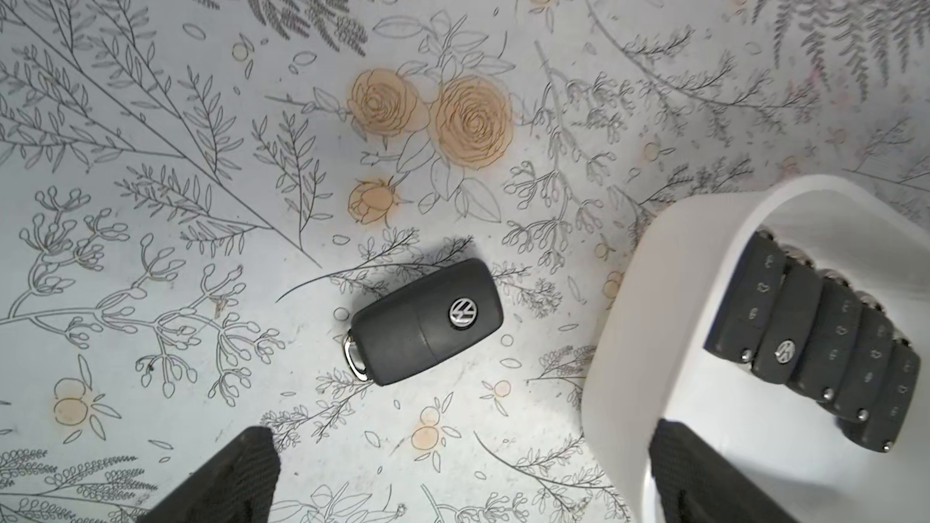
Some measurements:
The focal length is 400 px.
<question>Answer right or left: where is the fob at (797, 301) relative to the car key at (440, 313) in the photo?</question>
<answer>right</answer>
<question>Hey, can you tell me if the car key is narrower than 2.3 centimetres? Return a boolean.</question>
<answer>False</answer>
